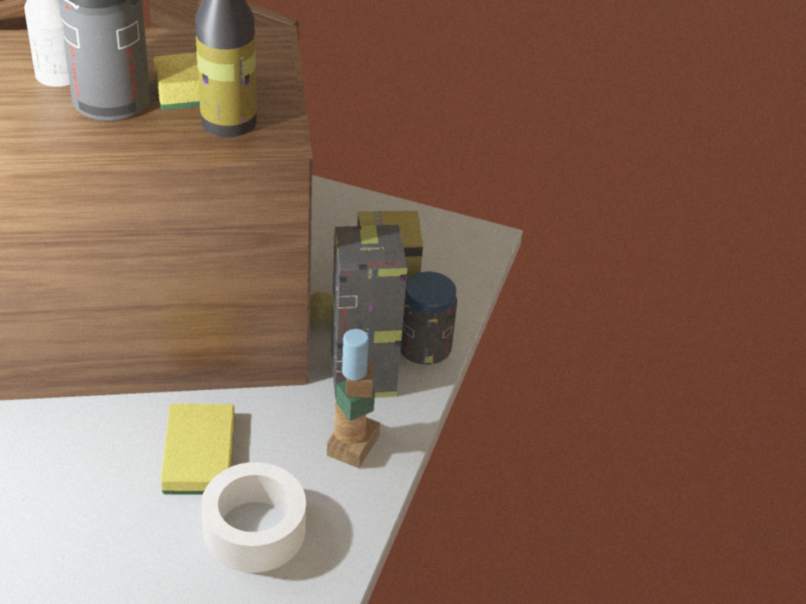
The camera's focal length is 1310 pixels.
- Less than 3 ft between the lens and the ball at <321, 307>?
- no
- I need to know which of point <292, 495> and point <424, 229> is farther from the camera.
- point <424, 229>
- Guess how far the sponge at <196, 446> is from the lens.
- 4.8 ft
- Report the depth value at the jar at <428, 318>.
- 5.1 ft
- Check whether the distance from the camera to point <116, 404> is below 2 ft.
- no
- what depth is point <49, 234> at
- 4.5 ft
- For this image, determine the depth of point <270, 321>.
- 4.9 ft
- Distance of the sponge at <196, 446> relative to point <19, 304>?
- 0.8 ft
